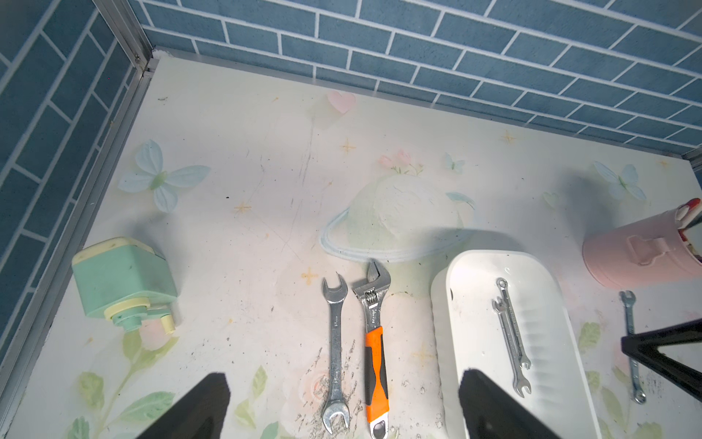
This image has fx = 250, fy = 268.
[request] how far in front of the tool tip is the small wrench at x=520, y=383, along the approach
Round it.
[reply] about 15 centimeters
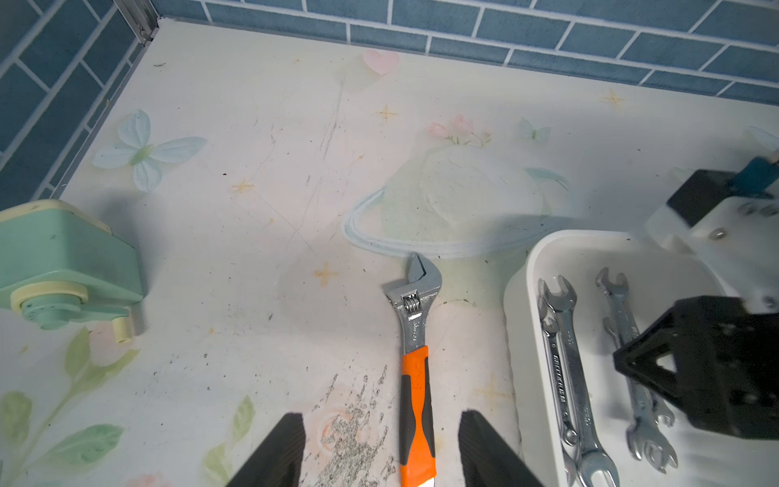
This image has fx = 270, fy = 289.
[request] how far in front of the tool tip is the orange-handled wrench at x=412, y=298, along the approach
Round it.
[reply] about 15 centimeters
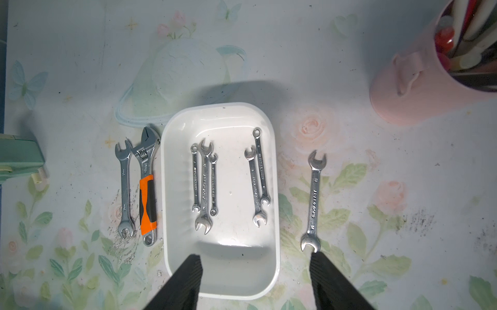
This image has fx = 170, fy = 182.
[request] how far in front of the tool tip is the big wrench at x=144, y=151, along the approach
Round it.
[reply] about 24 centimeters
